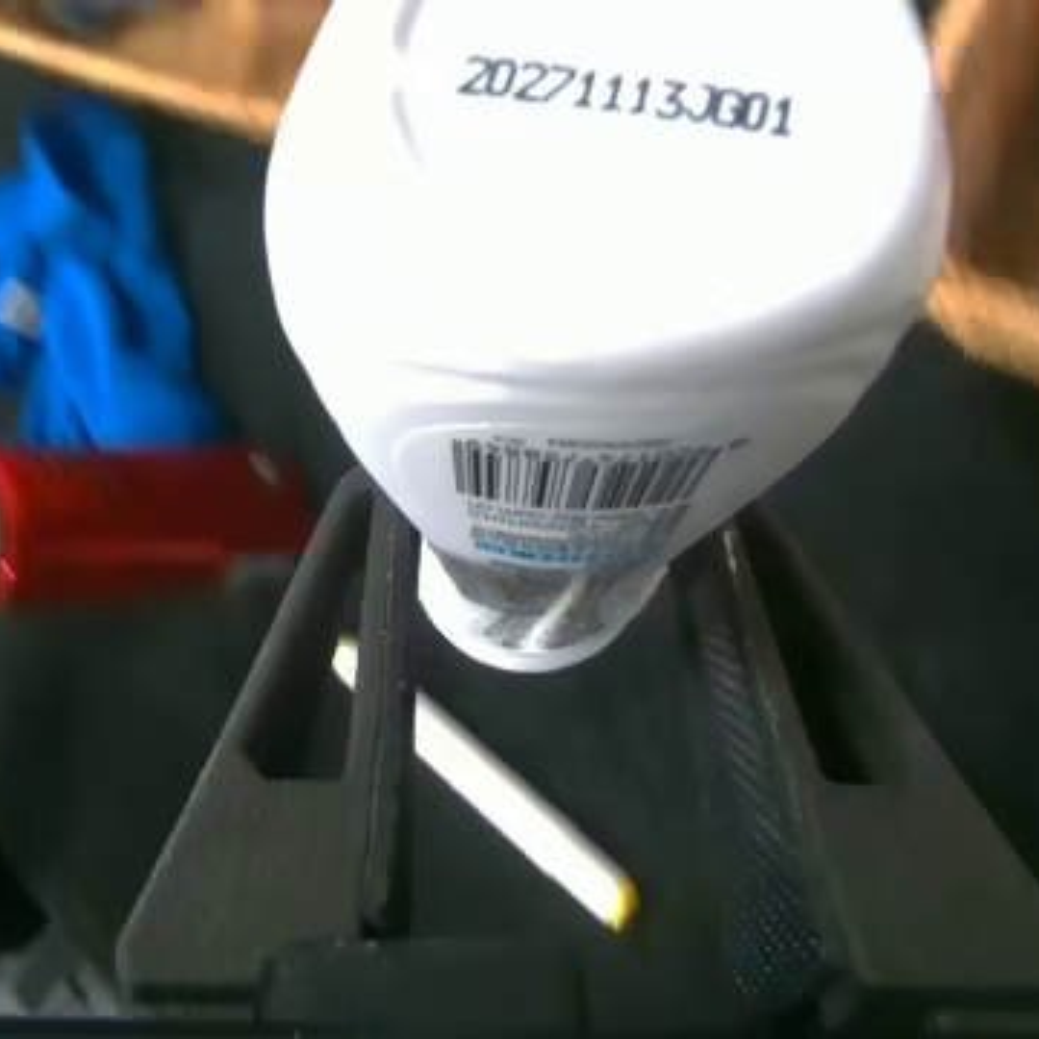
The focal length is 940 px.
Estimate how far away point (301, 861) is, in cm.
6.8
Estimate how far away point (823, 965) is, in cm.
6.5
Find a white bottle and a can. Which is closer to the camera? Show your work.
White bottle: at (610, 189), depth ≈ 5.3 cm
Can: at (33, 523), depth ≈ 29.9 cm
Comparison: 5.3 < 29.9
Closer to the camera: white bottle
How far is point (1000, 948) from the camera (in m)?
0.064
